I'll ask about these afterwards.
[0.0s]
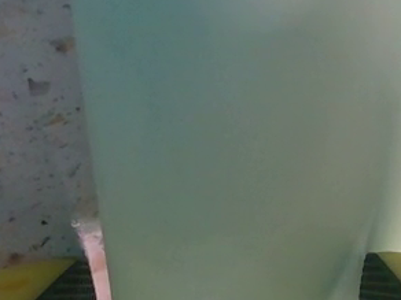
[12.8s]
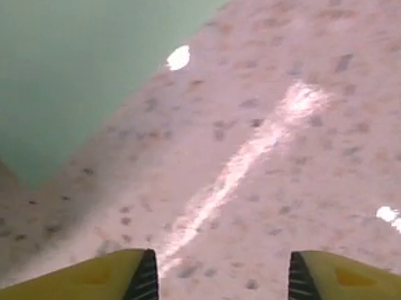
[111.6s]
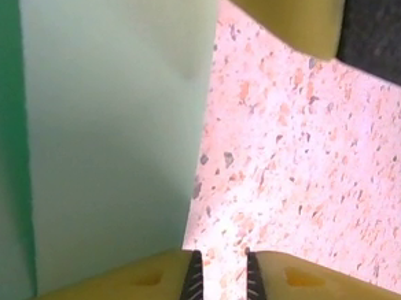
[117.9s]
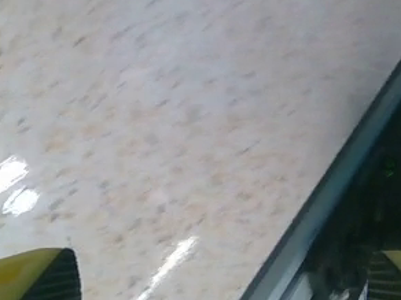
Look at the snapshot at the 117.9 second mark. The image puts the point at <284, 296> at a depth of 31.8 centimeters.
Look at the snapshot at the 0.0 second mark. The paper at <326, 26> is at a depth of 8.2 centimeters.
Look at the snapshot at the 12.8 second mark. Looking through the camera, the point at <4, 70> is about 8.8 centimeters away.
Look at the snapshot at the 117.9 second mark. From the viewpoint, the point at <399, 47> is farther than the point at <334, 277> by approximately 7.4 centimeters.
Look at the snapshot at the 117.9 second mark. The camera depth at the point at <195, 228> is 24.5 centimeters.
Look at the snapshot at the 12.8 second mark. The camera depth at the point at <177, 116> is 11.4 centimeters.
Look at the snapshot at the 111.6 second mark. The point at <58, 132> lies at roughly 7.0 centimeters from the camera.
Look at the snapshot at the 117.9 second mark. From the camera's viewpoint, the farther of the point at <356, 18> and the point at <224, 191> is the point at <356, 18>.
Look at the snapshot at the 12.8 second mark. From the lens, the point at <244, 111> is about 12.6 centimeters away.
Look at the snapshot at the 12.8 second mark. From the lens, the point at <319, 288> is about 7.5 centimeters away.
